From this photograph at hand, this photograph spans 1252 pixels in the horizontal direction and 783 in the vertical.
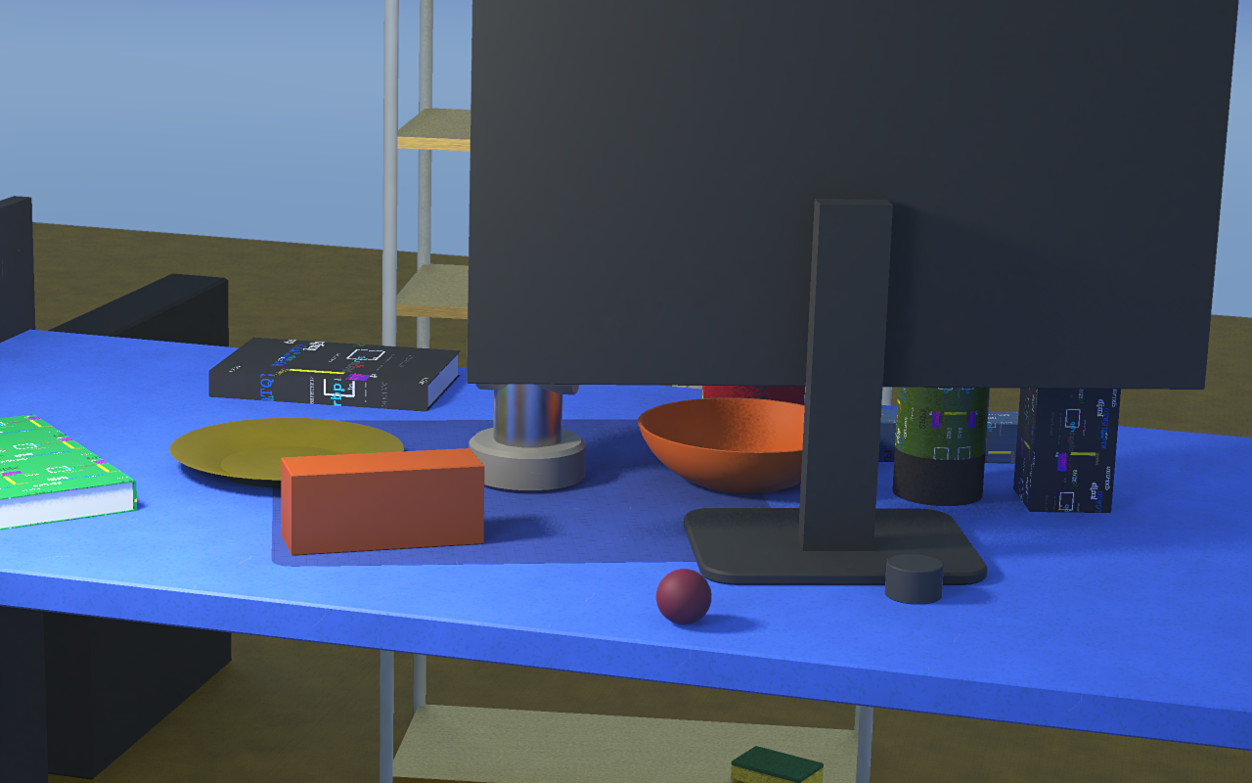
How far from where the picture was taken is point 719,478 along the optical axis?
2.098 meters

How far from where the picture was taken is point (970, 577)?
6.272 feet

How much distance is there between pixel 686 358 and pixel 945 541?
254 mm

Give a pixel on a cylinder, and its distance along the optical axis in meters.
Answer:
(914,578), 1.862 meters

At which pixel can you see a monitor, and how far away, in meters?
(845, 221), 1.890 meters

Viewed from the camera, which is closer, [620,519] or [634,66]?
[634,66]

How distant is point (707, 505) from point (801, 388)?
30.7 centimetres

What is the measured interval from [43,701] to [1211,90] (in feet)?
4.825

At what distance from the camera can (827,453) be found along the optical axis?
1934mm

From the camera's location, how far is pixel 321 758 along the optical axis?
11.349ft

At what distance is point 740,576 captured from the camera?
1.895m

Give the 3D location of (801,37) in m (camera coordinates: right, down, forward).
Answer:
(0.130, -0.262, 1.880)

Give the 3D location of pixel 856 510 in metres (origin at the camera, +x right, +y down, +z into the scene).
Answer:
(0.177, 0.091, 1.947)

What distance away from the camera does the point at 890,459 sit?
224.2 cm

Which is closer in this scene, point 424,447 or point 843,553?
point 843,553

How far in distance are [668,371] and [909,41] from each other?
30.7 centimetres

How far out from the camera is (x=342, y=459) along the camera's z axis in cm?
196.3

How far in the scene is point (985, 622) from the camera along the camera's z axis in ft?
6.012

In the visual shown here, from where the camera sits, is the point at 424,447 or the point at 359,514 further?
the point at 424,447
